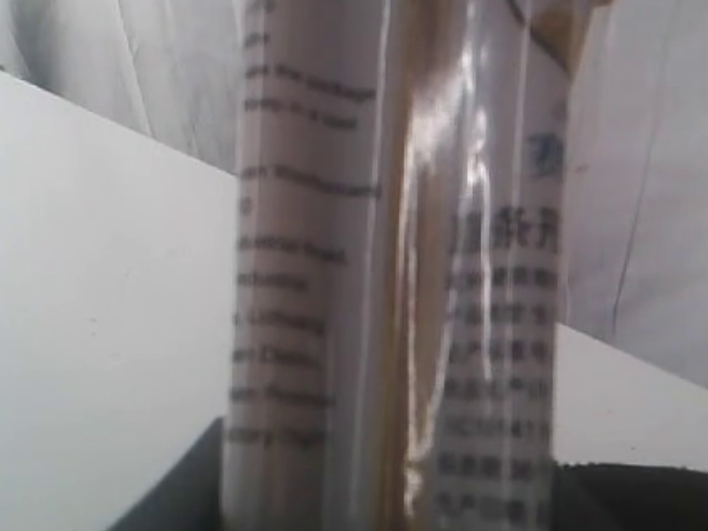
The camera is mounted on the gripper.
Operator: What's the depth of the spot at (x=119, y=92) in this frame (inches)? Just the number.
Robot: 36.6
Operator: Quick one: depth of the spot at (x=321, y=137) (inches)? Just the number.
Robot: 3.4
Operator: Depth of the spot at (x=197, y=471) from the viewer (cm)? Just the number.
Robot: 9.8
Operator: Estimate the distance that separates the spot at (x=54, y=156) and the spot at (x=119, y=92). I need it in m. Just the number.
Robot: 0.123
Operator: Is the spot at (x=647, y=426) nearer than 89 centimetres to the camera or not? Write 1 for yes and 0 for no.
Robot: 1
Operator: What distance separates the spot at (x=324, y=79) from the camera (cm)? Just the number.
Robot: 8.6
